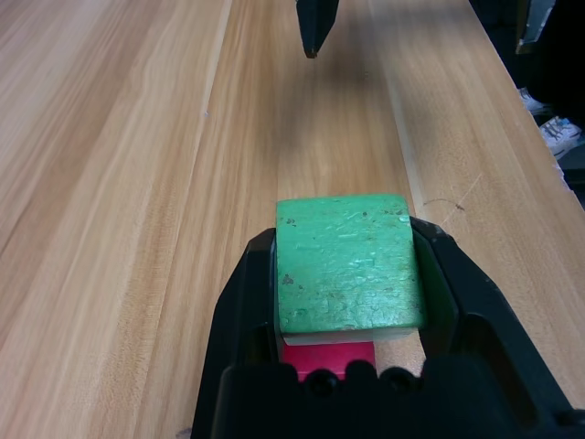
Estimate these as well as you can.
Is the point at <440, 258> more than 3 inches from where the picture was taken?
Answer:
yes
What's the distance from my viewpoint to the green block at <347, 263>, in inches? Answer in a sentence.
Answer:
The camera sees the green block at <347, 263> at a depth of 4.3 inches.
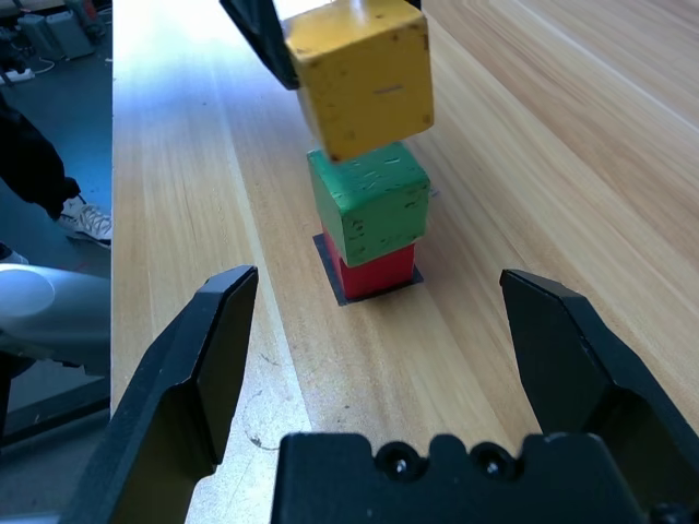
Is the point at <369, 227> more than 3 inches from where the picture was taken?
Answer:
yes
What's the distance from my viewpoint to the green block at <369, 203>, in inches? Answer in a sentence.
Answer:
The camera sees the green block at <369, 203> at a depth of 6.8 inches.
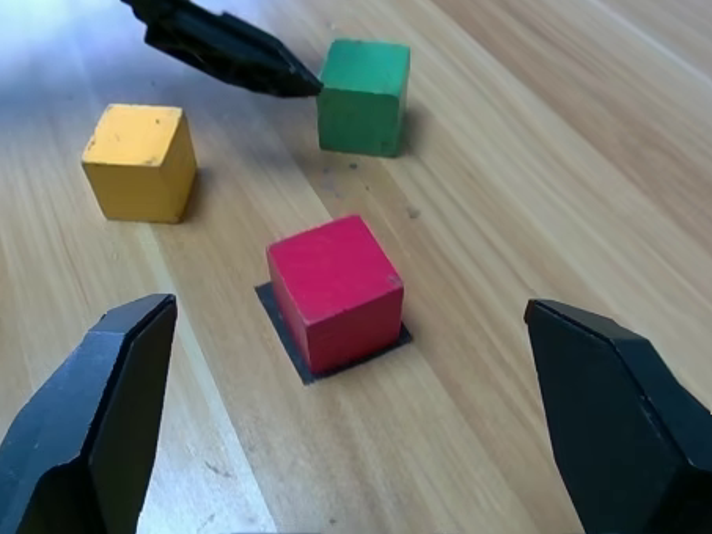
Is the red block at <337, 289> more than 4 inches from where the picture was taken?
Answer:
yes
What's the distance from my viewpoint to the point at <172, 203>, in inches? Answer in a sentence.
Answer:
The camera sees the point at <172, 203> at a depth of 11.4 inches.
